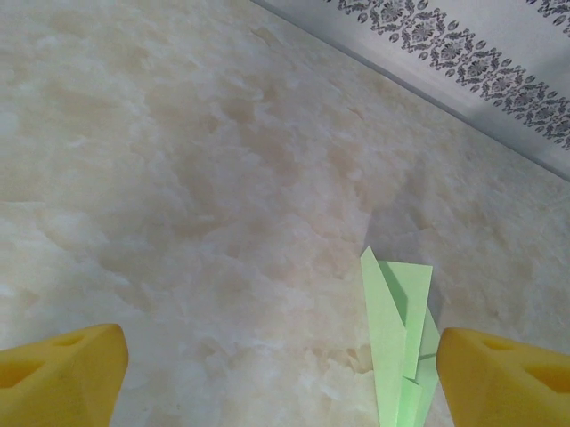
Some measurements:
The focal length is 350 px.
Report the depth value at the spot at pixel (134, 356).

23.5 cm

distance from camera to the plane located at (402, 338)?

28.9 cm

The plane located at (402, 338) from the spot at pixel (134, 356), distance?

20.7 cm

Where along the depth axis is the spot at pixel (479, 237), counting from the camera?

48.4 cm

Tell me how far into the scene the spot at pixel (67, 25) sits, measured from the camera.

31.9 cm

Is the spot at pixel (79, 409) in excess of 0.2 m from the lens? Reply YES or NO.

NO

